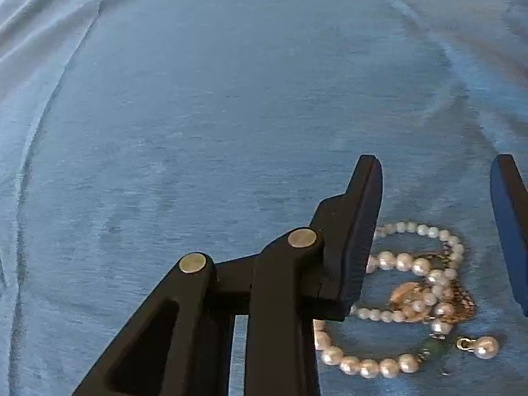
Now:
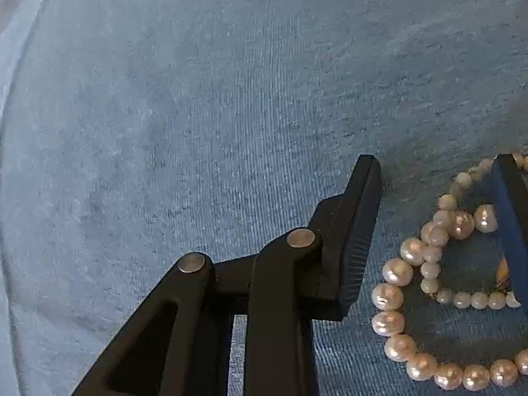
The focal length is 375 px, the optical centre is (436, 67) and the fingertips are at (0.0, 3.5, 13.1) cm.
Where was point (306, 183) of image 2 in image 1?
[270, 230]
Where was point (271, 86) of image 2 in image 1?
[248, 162]
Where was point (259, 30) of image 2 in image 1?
[243, 121]
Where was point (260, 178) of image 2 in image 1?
[239, 223]
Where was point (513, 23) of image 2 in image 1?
[423, 132]
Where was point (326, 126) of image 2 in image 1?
[286, 193]
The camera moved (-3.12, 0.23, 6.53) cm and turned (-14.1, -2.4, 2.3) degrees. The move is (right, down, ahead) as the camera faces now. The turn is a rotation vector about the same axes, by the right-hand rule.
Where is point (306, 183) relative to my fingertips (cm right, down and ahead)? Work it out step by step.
In image 1: (270, 230)
Lens distortion: too large to triangulate
Depth by eye: about 12.3 cm
Right of the camera: about -4.6 cm
Down from the camera: about 4.1 cm
Offset = (right, down, depth) - fingertips = (-4.6, 4.1, 12.3) - (0.0, 3.5, 13.1) = (-4.6, 0.6, -0.8) cm
Would closing now pinch that exact spot? maybe
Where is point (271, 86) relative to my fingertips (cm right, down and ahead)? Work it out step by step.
In image 1: (248, 162)
Lens distortion: too large to triangulate
Depth by eye: about 14.2 cm
Right of the camera: about -6.7 cm
Down from the camera: about 0.8 cm
Offset = (right, down, depth) - fingertips = (-6.7, 0.8, 14.2) - (0.0, 3.5, 13.1) = (-6.7, -2.7, 1.1) cm
Would closing now pinch that exact spot? no
